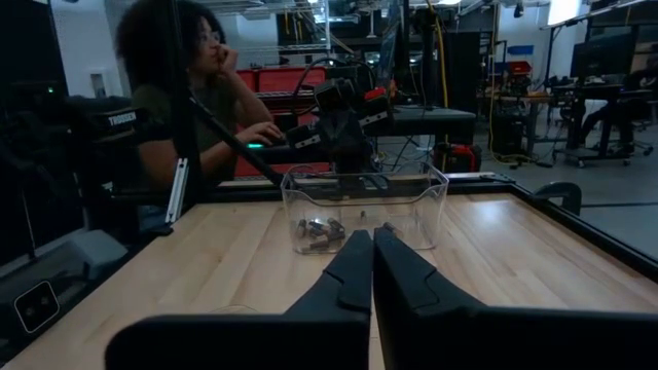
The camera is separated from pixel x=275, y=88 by 2.72 metres.
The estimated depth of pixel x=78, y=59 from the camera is 3.60 metres.
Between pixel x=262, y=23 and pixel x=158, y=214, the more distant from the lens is pixel x=262, y=23.
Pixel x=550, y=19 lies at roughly 4.38 metres from the camera.
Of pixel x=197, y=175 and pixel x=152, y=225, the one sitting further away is pixel x=197, y=175.
